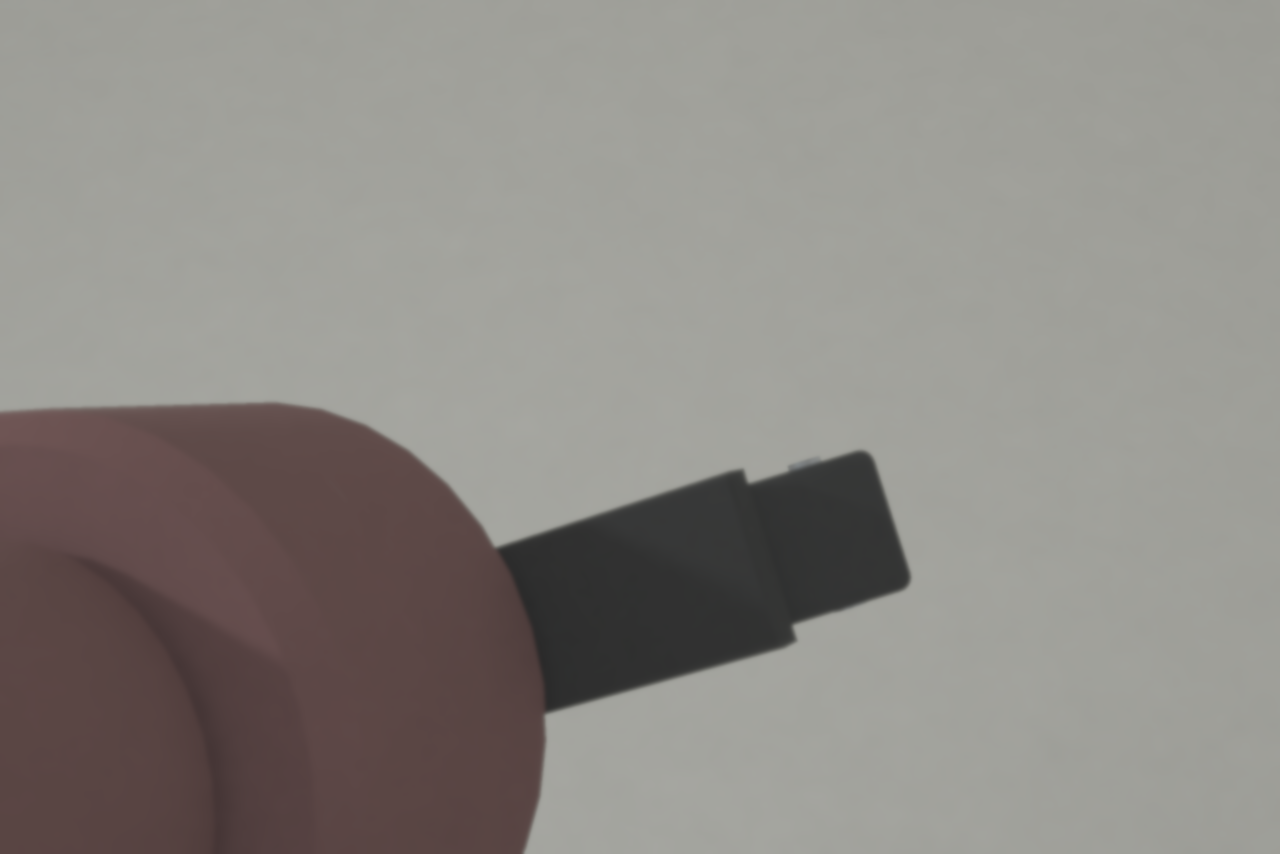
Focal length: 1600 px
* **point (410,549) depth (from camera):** 0.17 metres.
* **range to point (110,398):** 1.63 metres.
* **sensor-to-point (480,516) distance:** 1.51 metres.
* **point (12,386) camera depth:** 1.64 metres.
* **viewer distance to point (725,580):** 0.18 metres.
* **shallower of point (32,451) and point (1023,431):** Point (32,451).
